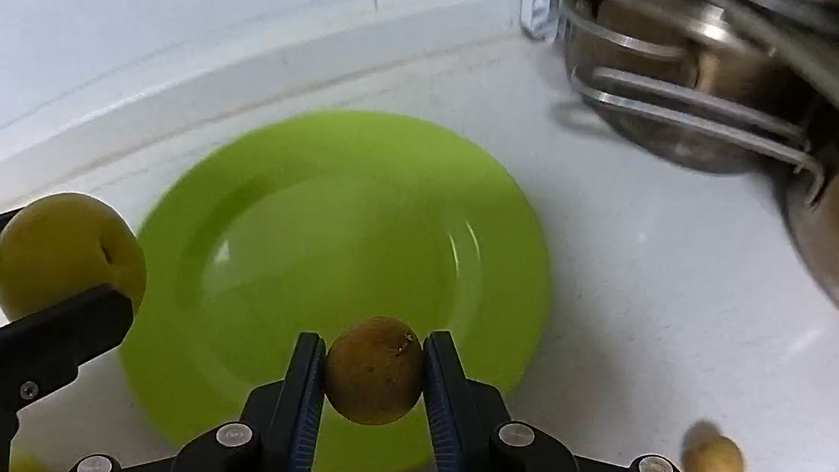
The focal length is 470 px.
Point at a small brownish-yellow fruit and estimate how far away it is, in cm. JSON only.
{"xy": [372, 370], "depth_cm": 10.7}
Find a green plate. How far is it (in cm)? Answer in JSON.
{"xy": [317, 222], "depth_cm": 26.4}
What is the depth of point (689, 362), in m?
0.187
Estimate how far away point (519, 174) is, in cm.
27.8
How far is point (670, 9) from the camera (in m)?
0.194
